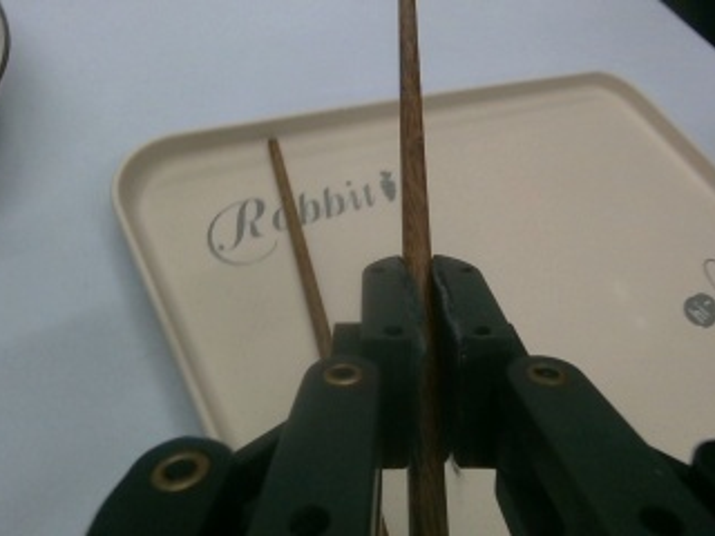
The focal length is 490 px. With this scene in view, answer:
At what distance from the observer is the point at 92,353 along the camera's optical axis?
0.17 m

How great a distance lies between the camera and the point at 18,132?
0.21 m

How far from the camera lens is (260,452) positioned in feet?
0.20

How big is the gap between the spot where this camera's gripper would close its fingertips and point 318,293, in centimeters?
9.5

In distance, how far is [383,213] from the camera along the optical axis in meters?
0.24

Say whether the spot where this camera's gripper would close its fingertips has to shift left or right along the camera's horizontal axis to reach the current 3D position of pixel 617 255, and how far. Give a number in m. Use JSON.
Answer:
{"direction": "right", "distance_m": 0.136}

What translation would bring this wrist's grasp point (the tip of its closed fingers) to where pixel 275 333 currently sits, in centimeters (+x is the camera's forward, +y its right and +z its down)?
(7.7, -4.4, 1.8)

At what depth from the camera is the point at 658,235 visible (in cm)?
29.4

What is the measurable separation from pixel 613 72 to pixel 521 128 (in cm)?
15.8

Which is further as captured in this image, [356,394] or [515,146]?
[515,146]

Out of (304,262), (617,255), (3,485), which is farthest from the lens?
(617,255)

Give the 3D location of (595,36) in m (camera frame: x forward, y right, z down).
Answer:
(0.424, 0.212, -0.206)

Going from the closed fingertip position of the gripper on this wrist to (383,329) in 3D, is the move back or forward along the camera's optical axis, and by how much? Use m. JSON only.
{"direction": "back", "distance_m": 0.038}

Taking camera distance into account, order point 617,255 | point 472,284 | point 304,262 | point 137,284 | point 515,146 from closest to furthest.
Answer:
1. point 472,284
2. point 137,284
3. point 304,262
4. point 617,255
5. point 515,146

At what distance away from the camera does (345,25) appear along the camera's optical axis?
317 mm

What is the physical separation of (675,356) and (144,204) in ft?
0.87

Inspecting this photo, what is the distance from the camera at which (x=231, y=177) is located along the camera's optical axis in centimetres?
22.3

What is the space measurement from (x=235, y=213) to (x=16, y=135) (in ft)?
0.31

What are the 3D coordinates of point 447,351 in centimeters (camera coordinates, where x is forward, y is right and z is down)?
(7.8, 1.5, 1.3)

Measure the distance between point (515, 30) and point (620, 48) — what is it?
11.7 centimetres

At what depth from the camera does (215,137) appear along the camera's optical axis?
0.23 metres

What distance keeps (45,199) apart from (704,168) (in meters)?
0.41

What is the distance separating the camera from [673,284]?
0.27m

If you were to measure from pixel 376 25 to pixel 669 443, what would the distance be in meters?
0.30

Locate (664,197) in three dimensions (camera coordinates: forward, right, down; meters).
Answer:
(0.317, 0.206, -0.047)

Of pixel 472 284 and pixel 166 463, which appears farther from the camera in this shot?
pixel 472 284

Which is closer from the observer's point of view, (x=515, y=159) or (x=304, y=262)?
(x=304, y=262)
